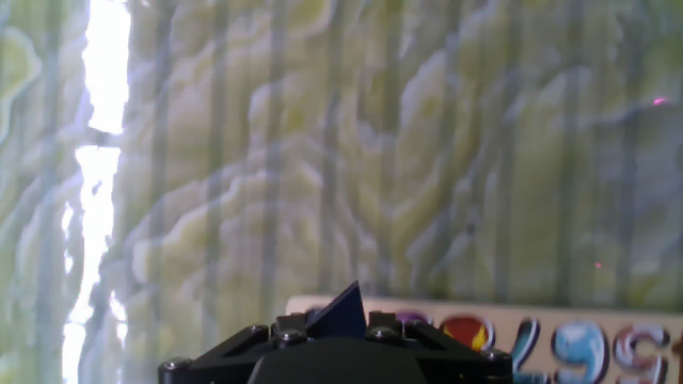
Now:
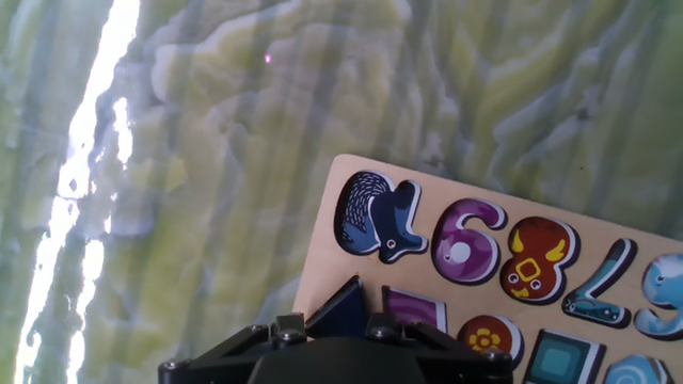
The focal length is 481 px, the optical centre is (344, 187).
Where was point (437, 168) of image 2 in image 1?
[370, 290]
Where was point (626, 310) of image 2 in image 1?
[548, 375]
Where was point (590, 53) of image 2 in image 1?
[463, 184]
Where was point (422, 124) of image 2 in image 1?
[351, 260]
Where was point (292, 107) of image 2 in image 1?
[249, 269]
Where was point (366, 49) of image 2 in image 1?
[296, 214]
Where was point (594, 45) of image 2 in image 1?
[465, 177]
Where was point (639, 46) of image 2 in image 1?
[498, 169]
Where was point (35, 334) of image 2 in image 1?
out of view
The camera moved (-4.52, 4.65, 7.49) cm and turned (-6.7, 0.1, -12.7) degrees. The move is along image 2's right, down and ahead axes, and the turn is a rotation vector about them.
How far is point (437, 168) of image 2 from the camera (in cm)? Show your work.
In image 1: (370, 290)
Lens distortion: small
With the camera's turn undone = (370, 290) rotated by (6.7, -0.1, 12.7) degrees = (352, 236)
Shift in x = 352 - 437 = -85 px
Pixels from centre = 352 - 344 = 8 px
Depth = (focal length * move right - pixels from centre * move ahead) / shift = (481 * (-4.52) - 8 * 7.49) / (-85) = (-2174.12 - 59.92) / (-85) = -2234.04 / (-85) = 26.3 cm
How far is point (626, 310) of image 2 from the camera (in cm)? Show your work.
In image 1: (548, 375)
Lens distortion: small
With the camera's turn undone = (548, 375) rotated by (6.7, -0.1, 12.7) degrees = (500, 351)
Shift in x = 500 - 626 = -126 px
Pixels from centre = 500 - 344 = 156 px
Depth = (focal length * move right - pixels from centre * move ahead) / shift = (481 * (-4.52) - 156 * 7.49) / (-126) = (-2174.12 - 1168.44) / (-126) = -3342.56 / (-126) = 26.5 cm
